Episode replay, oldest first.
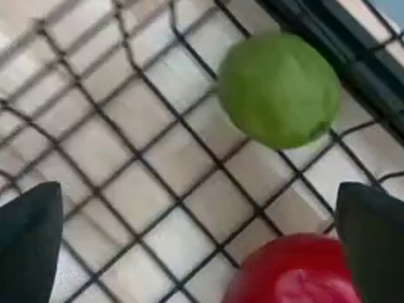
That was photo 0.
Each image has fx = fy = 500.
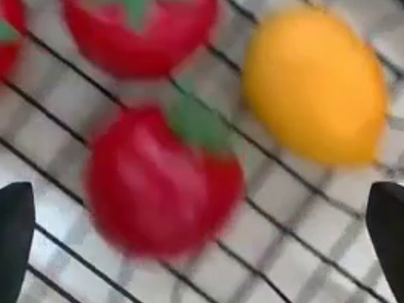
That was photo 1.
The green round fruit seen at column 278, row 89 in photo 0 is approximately 5.1 centimetres in width.
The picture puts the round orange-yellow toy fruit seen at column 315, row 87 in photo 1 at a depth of 20.1 centimetres.
